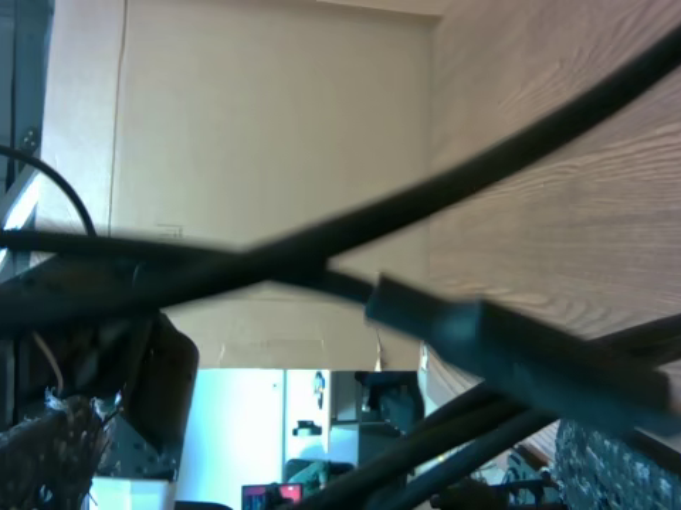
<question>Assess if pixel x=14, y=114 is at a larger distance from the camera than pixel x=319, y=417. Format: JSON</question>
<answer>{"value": false}</answer>
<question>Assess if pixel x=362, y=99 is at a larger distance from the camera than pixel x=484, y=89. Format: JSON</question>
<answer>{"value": true}</answer>
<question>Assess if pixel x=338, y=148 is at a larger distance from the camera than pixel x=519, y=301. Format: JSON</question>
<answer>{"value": true}</answer>
